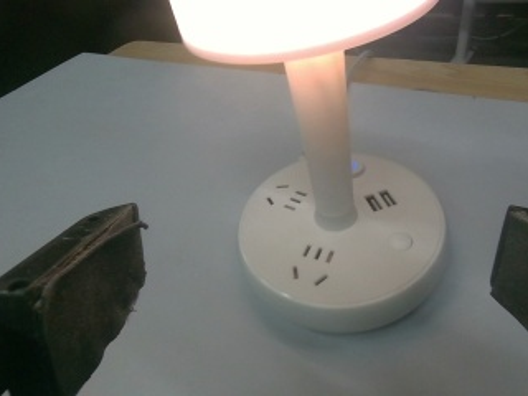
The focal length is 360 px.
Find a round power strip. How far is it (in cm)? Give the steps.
Position in the image: (345, 278)
Opposite edges: (242, 254), (444, 235)
Apparent size = √((444 - 242)² + (254 - 235)²) = 203 px
Physical size ≈ 10.5 cm
Depth = focal length · physical size / apparent size = 360 · 10.5 / 203 = 18.6 cm
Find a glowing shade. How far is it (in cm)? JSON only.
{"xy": [235, 30], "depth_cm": 10.2}
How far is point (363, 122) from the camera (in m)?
0.31
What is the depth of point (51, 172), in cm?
34.8
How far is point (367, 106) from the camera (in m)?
0.33
